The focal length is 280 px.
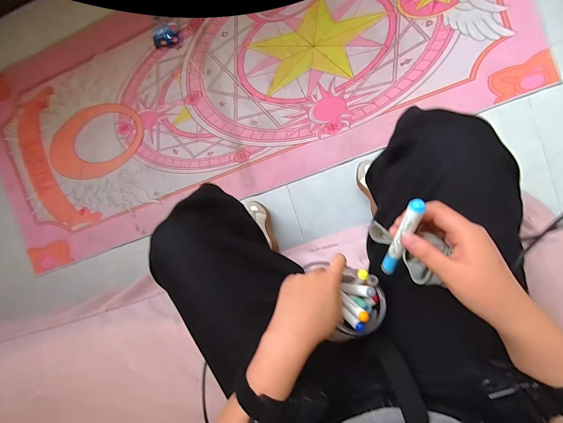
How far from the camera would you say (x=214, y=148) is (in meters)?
0.991

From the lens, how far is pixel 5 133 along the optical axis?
41.23 inches

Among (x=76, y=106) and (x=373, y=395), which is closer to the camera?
(x=373, y=395)

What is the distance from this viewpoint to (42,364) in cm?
62.0

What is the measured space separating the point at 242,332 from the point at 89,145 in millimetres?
983

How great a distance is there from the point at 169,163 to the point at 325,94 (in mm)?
595

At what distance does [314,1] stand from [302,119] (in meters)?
0.371

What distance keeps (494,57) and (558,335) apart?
94.0 cm

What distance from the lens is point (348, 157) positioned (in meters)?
0.953

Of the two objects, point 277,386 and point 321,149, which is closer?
point 277,386

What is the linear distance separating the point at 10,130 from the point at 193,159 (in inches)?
28.29

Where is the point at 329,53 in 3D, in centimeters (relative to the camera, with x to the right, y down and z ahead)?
(15.5, -51.1, 90.6)

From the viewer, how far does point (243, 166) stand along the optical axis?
3.169 feet

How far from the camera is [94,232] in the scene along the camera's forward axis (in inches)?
41.83

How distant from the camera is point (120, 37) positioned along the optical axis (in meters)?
0.947

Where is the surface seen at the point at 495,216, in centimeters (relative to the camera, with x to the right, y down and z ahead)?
(28.1, 0.6, 36.8)

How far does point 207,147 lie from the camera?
39.11 inches

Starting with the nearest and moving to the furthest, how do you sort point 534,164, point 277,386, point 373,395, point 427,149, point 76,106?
1. point 277,386
2. point 373,395
3. point 427,149
4. point 534,164
5. point 76,106

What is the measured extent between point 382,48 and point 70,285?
1.392 metres

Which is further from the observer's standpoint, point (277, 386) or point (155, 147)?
point (155, 147)

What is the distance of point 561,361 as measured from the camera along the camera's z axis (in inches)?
9.61

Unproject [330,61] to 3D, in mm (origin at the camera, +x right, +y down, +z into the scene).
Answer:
(159, -485, 911)

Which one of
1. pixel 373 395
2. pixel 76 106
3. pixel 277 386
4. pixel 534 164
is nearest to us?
pixel 277 386
